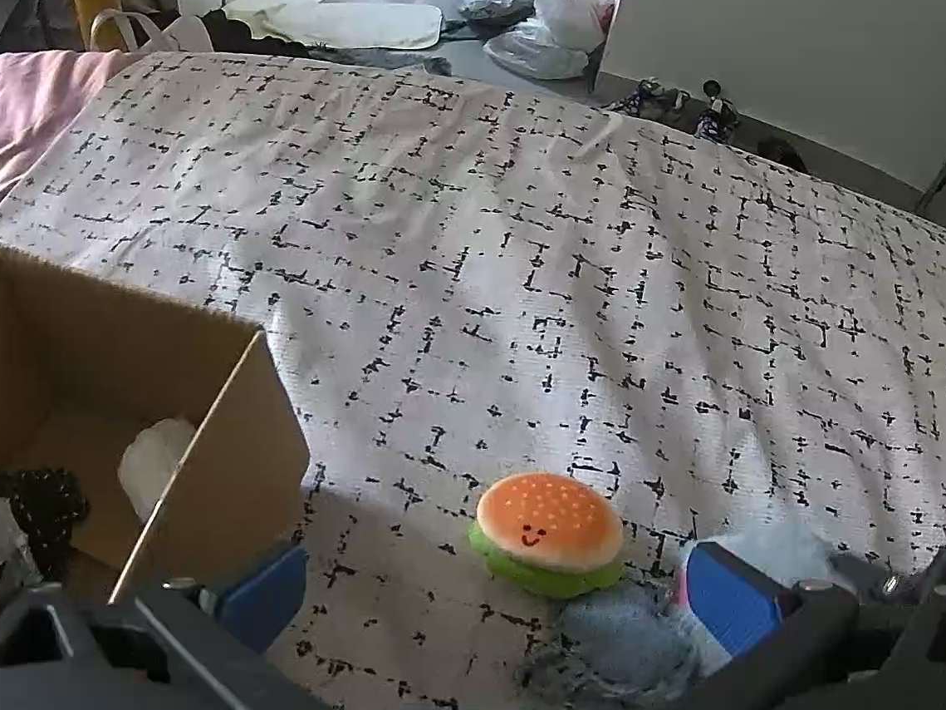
I'm wondering whether the small burger plush is less wide than 0.045m. no
Which is more close to camera, the patterned bedspread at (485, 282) or the small burger plush? the small burger plush
What is the distance between the camera and the cardboard box at (37, 365)? about 0.235m
